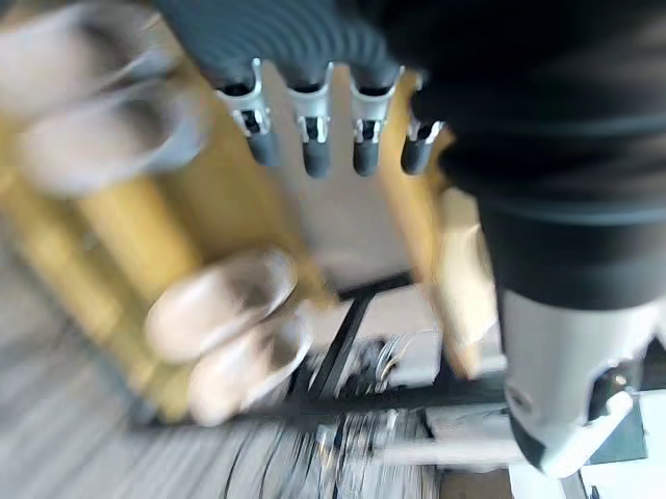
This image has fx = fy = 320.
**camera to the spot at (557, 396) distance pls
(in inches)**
about 4.2 inches

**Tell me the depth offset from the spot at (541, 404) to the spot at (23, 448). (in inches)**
about 15.7 inches

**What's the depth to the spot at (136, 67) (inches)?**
about 16.5 inches

